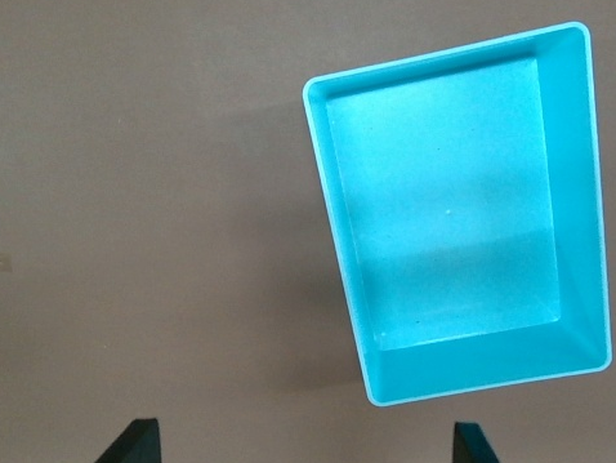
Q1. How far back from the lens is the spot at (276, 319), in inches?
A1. 23.2 in.

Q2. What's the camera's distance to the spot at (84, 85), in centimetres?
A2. 55.4 cm.

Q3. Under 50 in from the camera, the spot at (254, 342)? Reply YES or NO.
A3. YES.

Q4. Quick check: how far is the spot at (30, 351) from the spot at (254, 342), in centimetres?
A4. 28.2 cm.

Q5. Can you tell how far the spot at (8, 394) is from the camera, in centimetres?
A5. 65.0 cm.

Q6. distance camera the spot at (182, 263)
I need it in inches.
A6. 23.1 in.

